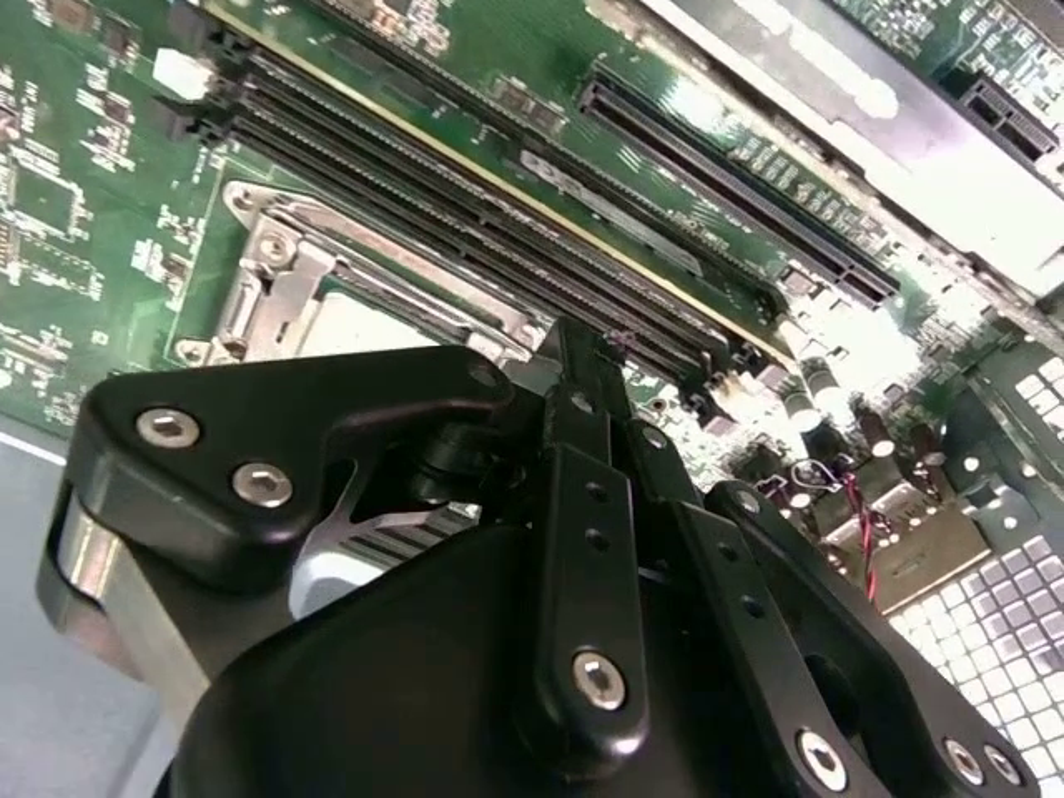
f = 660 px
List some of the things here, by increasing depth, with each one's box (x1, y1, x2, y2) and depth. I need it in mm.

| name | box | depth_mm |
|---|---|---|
| black memory slot | [580, 70, 899, 308] | 139 |
| black memory slot | [231, 116, 690, 381] | 152 |
| black memory slot | [243, 75, 705, 352] | 159 |
| black memory slot | [308, 0, 786, 318] | 160 |
| perforated metal panel | [891, 535, 1064, 798] | 165 |
| silver metal bracket | [185, 181, 545, 362] | 165 |
| green motherboard | [0, 0, 1064, 480] | 175 |
| red wire | [843, 474, 878, 605] | 183 |

